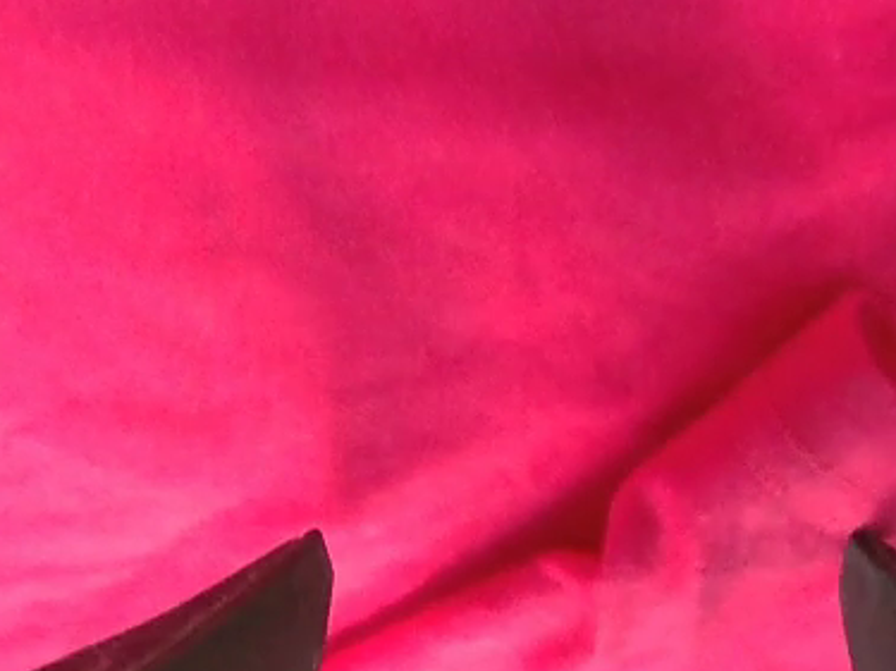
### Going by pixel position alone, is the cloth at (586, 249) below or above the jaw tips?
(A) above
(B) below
(A)

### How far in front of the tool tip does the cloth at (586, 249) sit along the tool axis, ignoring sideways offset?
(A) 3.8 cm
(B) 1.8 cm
(B)

